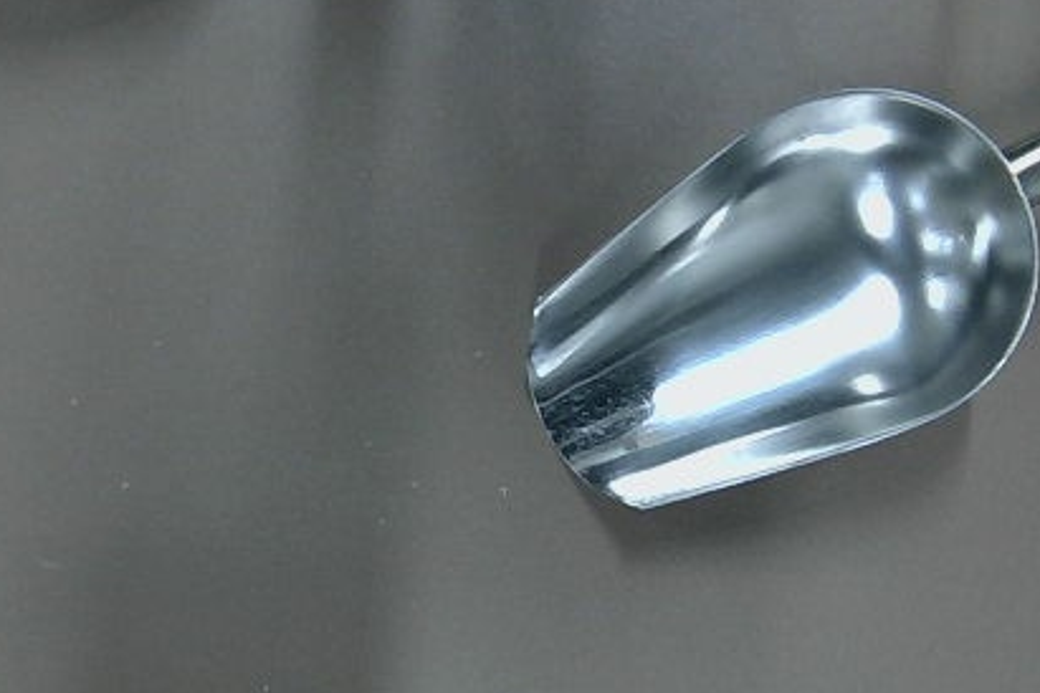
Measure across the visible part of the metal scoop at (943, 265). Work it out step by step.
True size ≈ 8.6 cm
Opposite edges: (886, 92), (984, 385)
Size in pixels = √((984 − 886)² + (385 − 92)²) = 309 px
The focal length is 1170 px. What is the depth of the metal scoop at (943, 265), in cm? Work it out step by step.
Depth = focal length × true size ÷ size in pixels = 1170 × 8.6 ÷ 309 = 32.6 cm
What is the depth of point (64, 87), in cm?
36.5
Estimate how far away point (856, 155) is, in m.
0.336
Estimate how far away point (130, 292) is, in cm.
36.0
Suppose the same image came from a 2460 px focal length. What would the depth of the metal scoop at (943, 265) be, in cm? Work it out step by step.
Depth = focal length × true size ÷ size in pixels = 2460 × 8.6 ÷ 309 = 68.5 cm
